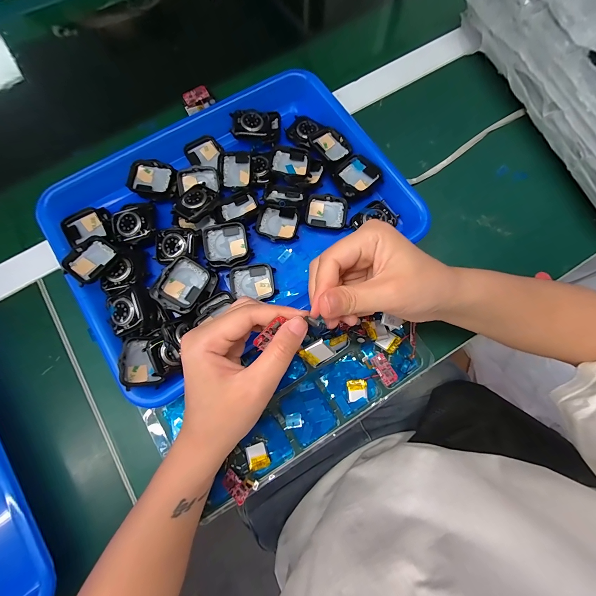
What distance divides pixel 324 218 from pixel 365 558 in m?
0.288

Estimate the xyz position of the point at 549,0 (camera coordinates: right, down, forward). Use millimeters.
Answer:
(254, -301, 288)

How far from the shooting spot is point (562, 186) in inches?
12.63

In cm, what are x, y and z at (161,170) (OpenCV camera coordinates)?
(-14.5, -13.5, 30.2)

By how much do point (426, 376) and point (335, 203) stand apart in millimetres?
314

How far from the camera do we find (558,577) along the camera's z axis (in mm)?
158

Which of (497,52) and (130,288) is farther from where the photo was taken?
(497,52)

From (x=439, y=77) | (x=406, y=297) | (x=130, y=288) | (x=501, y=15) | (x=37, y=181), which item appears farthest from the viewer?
(x=37, y=181)

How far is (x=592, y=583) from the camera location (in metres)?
0.150

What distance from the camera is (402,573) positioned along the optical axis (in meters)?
0.191

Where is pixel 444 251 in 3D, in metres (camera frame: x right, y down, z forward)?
(0.217, -0.068, 0.421)

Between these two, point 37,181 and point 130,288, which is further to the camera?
point 37,181

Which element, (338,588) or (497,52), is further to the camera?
(497,52)

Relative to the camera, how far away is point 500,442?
1.022 feet

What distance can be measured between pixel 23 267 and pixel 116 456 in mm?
255

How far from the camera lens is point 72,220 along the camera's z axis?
28.5 centimetres

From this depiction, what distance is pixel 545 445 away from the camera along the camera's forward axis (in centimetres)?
34.9

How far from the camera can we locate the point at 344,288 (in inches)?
7.36

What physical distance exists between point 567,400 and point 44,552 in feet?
1.559

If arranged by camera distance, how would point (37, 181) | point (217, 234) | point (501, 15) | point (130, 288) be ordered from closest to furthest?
1. point (130, 288)
2. point (217, 234)
3. point (501, 15)
4. point (37, 181)

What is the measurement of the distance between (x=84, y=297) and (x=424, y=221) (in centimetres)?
32.3

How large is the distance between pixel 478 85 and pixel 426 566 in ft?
1.657

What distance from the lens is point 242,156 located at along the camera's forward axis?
29.8 centimetres
